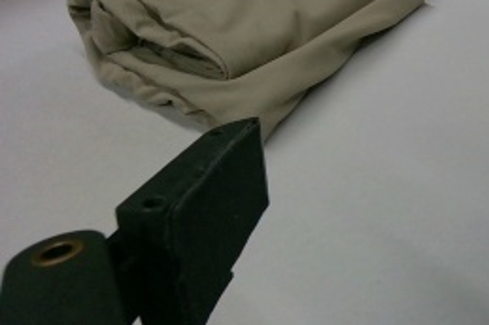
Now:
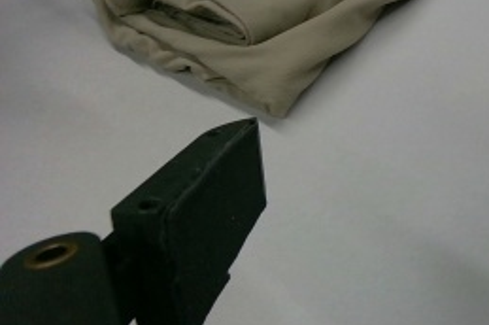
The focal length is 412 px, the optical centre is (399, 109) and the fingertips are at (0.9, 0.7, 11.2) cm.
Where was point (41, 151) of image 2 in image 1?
[24, 185]
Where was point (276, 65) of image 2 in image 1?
[253, 97]
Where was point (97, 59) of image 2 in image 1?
[84, 95]
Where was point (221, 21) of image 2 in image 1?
[202, 57]
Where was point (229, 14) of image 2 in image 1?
[208, 50]
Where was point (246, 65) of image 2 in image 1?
[224, 98]
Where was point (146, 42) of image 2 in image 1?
[131, 78]
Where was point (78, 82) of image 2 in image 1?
[64, 117]
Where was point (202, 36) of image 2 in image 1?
[184, 72]
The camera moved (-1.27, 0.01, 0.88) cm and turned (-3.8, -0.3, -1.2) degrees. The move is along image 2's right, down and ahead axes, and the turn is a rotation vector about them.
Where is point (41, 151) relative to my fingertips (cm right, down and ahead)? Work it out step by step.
Same point in image 1: (24, 185)
Lens distortion: small, but there's too little parallax to triangulate reliably
Depth: about 18.3 cm
Right of the camera: about -16.1 cm
Down from the camera: about 1.9 cm
From the fingertips = (right, down, depth) - fingertips = (-16.1, 1.9, 18.3) - (0.9, 0.7, 11.2) = (-17.0, 1.2, 7.1) cm
Between the fingers? no
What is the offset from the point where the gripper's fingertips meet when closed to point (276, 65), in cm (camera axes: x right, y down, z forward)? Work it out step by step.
Same point in image 1: (253, 97)
Lens distortion: small
With the camera's turn undone = (253, 97) rotated by (3.8, 0.3, 1.2) degrees = (255, 67)
Disparity in x = 255 - 276 = -21 px
Pixels from centre = 255 - 399 = -144 px
Depth = (focal length * move right - pixels from centre * move ahead) / disparity = (412 * (-1.27) - (-144) * 0.88) / (-21) = (-523.24 - (-126.72)) / (-21) = -396.52 / (-21) = 18.9 cm
Right of the camera = (x - centre x) * depth / focal length = (276 - 399) * 18.9 / 412 = -5.6 cm
Down from the camera = (y - centre y) * depth / focal length = (65 - 109) * 18.9 / 412 = -2.0 cm
From the fingertips = (right, down, depth) - fingertips = (-5.6, -2.0, 18.9) - (0.9, 0.7, 11.2) = (-6.5, -2.7, 7.7) cm
Between the fingers? no
